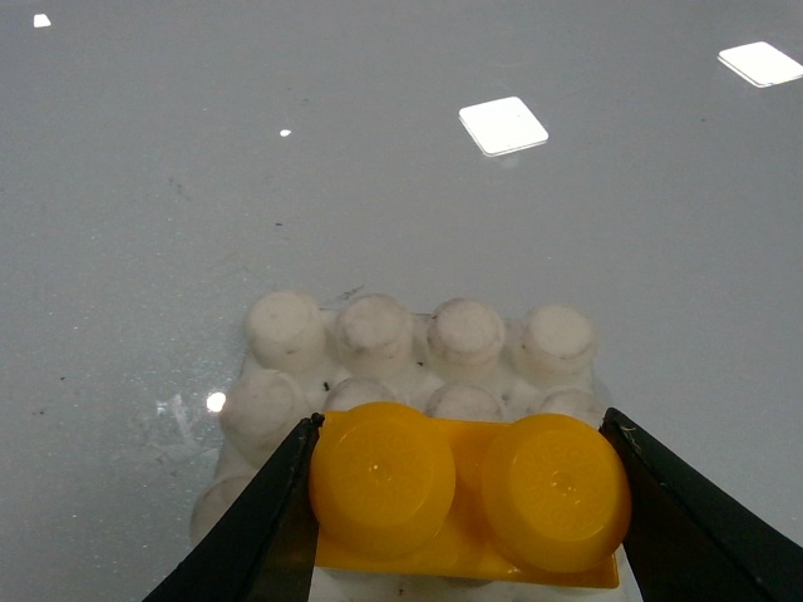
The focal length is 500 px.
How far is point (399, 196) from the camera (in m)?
0.245
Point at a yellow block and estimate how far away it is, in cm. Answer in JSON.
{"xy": [417, 494], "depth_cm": 8.3}
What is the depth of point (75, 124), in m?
0.274
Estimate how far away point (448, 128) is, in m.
0.276
